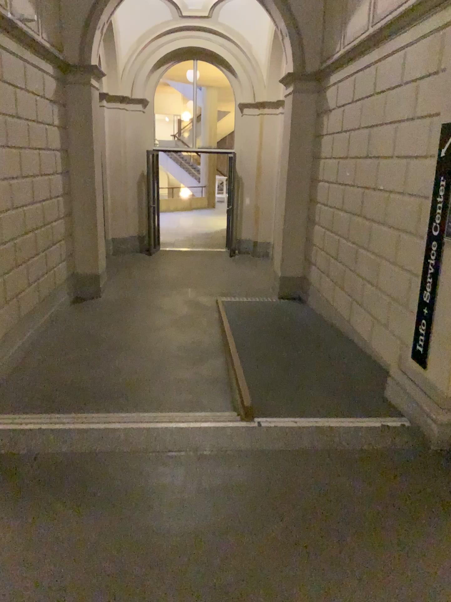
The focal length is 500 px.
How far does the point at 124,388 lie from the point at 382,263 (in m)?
2.49

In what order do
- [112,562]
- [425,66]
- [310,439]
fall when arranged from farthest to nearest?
1. [425,66]
2. [310,439]
3. [112,562]

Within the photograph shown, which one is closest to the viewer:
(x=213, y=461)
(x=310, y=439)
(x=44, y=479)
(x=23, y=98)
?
(x=44, y=479)

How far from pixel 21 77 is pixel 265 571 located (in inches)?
185

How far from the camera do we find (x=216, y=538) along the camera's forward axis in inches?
85.0

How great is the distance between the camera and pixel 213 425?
3064 millimetres

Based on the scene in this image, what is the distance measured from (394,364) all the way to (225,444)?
1.59m

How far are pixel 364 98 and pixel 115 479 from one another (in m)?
4.13

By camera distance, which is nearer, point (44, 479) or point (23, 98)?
point (44, 479)

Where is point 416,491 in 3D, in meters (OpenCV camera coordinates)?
(0.96, 0.98, 2.50)

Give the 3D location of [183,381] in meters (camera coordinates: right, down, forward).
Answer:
(-0.38, 0.79, 4.59)

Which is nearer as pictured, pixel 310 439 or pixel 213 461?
pixel 213 461

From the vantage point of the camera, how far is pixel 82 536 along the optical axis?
215cm

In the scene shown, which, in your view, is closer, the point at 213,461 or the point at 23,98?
the point at 213,461

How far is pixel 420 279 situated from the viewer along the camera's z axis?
3.32 meters

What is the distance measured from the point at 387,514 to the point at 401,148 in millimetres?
2783

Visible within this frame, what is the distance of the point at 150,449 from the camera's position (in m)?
2.79

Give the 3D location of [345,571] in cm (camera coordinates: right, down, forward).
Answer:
(48, 111, 201)

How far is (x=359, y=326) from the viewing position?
15.7ft

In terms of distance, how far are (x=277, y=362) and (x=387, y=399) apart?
1.06 metres

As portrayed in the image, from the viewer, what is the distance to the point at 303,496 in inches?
96.3

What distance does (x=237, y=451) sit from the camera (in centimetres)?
280

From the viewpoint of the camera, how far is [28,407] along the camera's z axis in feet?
13.2
